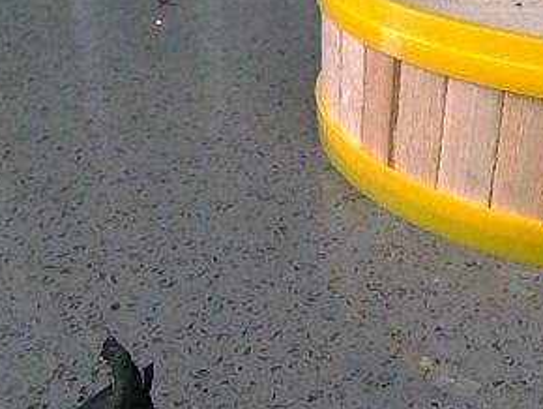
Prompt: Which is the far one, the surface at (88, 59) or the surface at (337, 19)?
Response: surface at (88, 59)

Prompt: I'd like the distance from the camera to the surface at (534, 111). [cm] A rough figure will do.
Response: 19

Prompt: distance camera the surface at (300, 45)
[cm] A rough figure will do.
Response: 40

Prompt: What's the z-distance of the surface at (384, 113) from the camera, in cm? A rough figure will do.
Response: 23

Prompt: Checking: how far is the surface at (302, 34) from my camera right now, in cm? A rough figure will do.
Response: 41

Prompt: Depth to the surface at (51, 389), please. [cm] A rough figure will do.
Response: 18

